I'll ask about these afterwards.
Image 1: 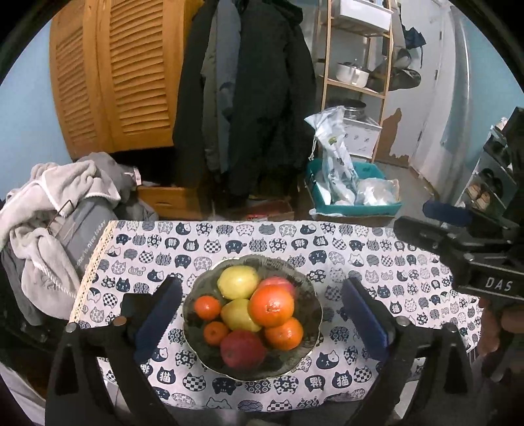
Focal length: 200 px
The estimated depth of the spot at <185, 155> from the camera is 61.9 cm.
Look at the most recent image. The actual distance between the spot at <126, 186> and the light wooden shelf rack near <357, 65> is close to 109.3 cm.
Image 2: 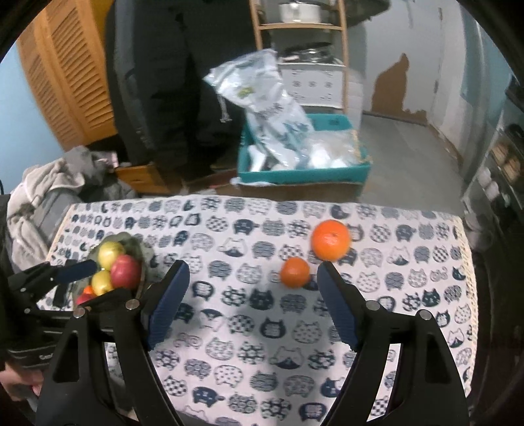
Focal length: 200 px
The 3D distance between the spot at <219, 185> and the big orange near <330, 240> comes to 61.7 cm.
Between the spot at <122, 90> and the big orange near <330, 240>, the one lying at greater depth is the spot at <122, 90>.
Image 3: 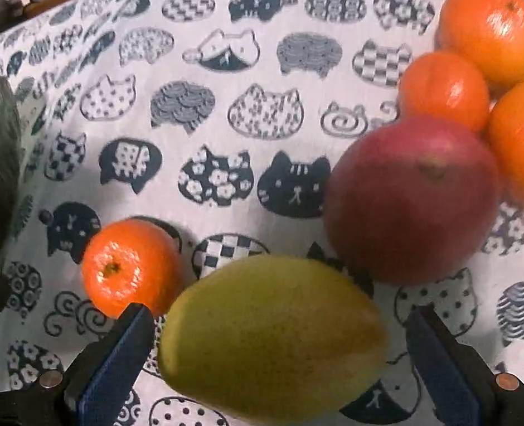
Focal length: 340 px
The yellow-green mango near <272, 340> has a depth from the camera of 9.5 cm.
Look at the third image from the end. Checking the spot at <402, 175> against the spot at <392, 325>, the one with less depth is the spot at <392, 325>.
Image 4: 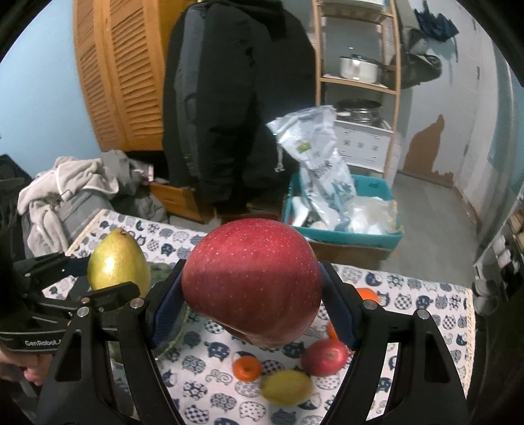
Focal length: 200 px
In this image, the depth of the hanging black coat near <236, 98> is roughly 48.7 cm.
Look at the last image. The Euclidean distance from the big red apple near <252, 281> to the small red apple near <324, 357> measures 26.8 cm.
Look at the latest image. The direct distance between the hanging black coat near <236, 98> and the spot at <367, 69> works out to 47.3 cm.
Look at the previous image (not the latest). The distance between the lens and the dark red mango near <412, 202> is 10.8 cm.
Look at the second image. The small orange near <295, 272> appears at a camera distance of 28.4 cm.
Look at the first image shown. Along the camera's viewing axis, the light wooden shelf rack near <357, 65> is 58.6 cm out.
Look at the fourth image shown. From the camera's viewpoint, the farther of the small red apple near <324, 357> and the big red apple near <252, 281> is the small red apple.
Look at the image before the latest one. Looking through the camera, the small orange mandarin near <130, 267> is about 13.0 cm away.
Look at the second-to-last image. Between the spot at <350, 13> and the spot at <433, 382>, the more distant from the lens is the spot at <350, 13>.
